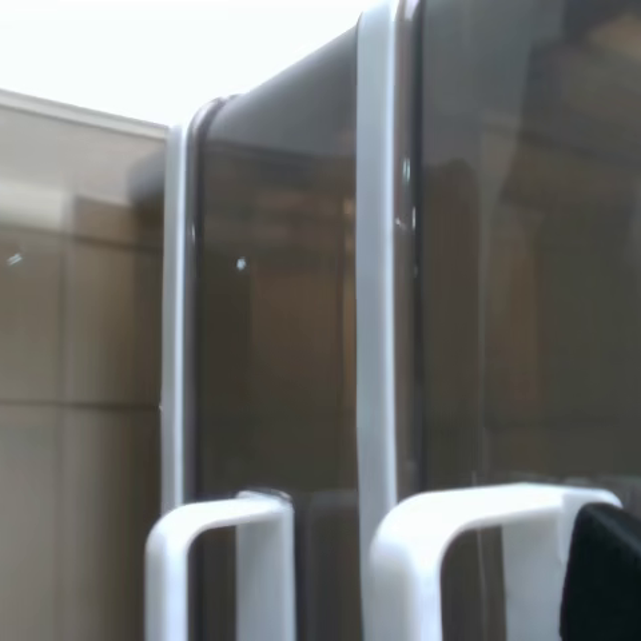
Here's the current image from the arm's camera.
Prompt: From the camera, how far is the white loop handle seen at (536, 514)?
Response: about 13.8 cm

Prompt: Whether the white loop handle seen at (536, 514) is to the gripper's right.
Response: yes

